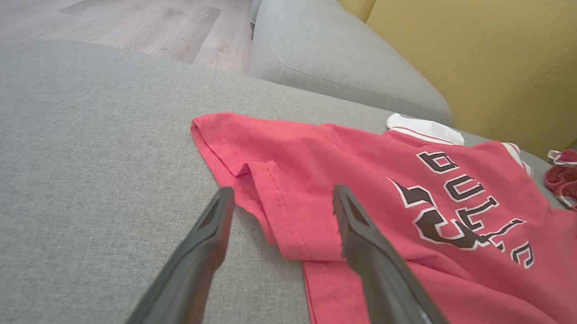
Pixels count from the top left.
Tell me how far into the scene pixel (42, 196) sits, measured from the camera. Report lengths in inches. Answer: Approximately 6.2 inches.
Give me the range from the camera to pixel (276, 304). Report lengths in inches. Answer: 6.1 inches, roughly.
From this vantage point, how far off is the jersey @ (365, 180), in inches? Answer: About 8.5 inches from the camera.
